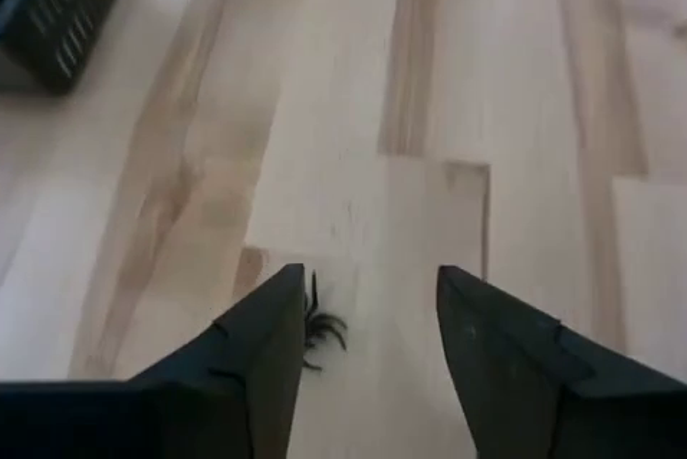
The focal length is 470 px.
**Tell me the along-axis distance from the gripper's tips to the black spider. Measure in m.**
0.036

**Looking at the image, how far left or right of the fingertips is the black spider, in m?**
0.012 left

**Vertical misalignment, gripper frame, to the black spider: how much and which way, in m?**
0.036 down

